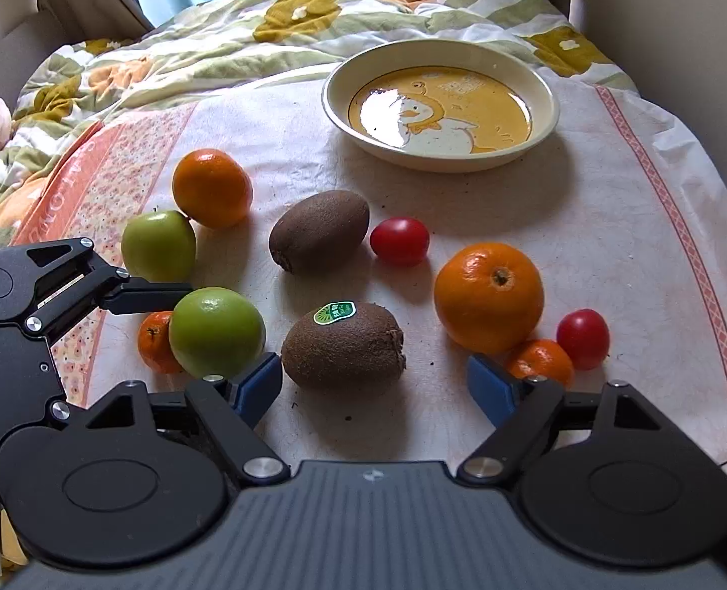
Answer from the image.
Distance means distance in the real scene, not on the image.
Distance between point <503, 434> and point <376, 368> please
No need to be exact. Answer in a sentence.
The distance is about 10 cm.

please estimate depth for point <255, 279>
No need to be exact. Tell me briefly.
Maybe 24 cm.

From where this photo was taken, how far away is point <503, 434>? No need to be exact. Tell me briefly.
7 cm.

